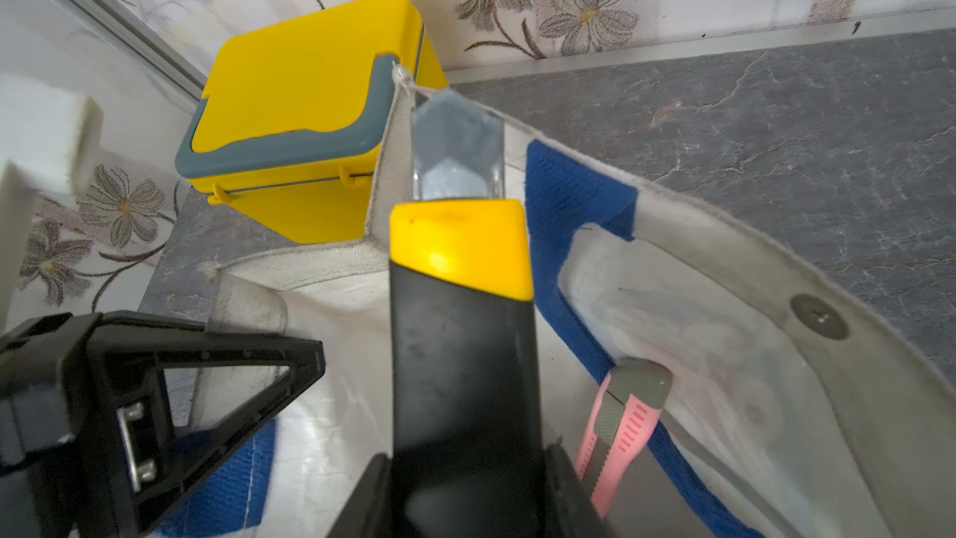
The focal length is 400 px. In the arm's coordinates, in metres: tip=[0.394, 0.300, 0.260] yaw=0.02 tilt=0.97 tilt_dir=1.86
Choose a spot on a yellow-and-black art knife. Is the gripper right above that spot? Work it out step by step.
Yellow-and-black art knife: pixel (463, 335)
Where the gripper would land: (462, 479)
Gap right in the image ≈ 0.009 m
Gap up in the image ≈ 0.025 m
Image right, in the arm's axes = (cos(yaw), sin(yaw)) = (cos(0.02), sin(0.02)) = (1.000, 0.020)
Image up, in the arm's axes = (-sin(yaw), cos(yaw)) = (-0.020, 1.000)
Move = gap right × image right + gap up × image up = 0.009 × (1.000, 0.020) + 0.025 × (-0.020, 1.000) = (0.008, 0.025) m
New position = tip + move = (0.394, 0.300) + (0.008, 0.025) = (0.402, 0.325) m
Distance to move = √(0.008² + 0.025²) = 0.026 m
Lined up (within 0.02 m)? 0.026 ≥ 0.02, so no
